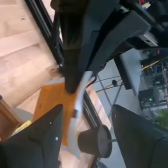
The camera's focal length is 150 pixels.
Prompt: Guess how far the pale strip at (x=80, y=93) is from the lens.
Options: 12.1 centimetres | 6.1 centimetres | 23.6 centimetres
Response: 12.1 centimetres

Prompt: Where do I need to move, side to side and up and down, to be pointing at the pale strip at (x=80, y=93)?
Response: 0.6 centimetres left and 0.7 centimetres up.

